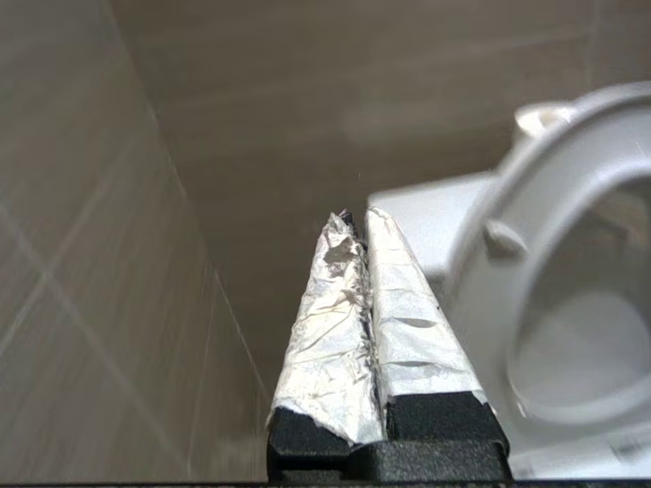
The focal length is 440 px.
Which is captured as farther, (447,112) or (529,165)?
(447,112)

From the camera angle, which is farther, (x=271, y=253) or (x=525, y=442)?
(x=271, y=253)

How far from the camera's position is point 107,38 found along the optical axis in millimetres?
541

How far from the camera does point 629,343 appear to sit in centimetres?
54.4

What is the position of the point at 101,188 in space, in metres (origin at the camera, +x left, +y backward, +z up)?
(0.227, -0.450, 0.057)

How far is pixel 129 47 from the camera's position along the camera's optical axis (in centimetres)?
60.3

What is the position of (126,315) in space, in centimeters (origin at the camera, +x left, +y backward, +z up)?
(20.0, -44.7, -7.2)

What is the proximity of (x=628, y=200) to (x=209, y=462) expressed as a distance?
0.590 metres

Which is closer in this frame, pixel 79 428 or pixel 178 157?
pixel 79 428

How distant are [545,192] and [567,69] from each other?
336 mm

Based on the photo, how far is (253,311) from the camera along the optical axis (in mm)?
865

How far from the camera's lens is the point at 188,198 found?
731mm

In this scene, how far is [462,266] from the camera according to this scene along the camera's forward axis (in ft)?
1.506

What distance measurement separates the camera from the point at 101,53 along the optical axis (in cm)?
51.4

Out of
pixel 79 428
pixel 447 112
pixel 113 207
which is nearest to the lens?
pixel 79 428

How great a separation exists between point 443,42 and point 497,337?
16.13 inches

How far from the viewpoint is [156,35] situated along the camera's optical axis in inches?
23.57

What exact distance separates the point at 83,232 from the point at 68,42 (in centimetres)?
19.7

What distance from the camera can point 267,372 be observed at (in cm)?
96.6

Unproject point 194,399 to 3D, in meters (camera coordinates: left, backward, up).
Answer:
(0.175, -0.594, -0.209)

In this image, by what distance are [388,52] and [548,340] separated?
43.3 centimetres

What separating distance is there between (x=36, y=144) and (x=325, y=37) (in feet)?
1.327

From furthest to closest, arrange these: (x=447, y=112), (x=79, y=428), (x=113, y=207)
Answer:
(x=447, y=112) > (x=113, y=207) > (x=79, y=428)
